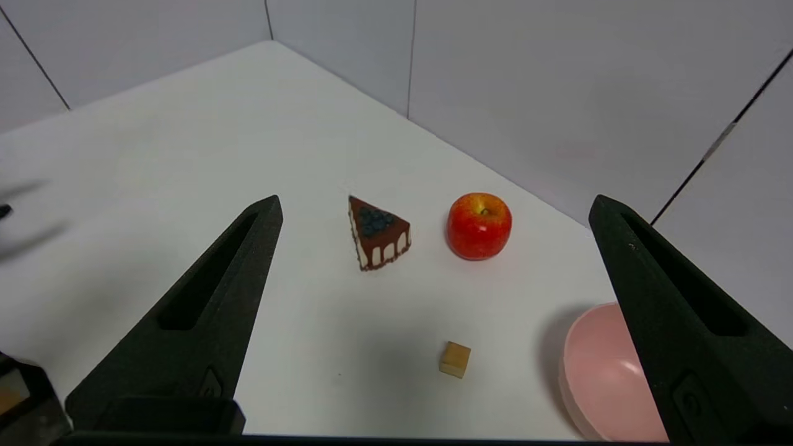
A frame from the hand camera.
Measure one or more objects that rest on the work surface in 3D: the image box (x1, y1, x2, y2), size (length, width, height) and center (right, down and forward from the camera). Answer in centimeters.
- wooden cube: [440, 342, 471, 379]; [2.6, 2.5, 2.5]; [5.9, 14.2, 40.6] cm
- red apple: [447, 193, 512, 260]; [6.9, 5.9, 7.1]; [9.5, 1.4, 48.8] cm
- chocolate cake slice: [349, 196, 411, 271]; [8.6, 6.1, 4.9]; [-3.3, 2.2, 48.8] cm

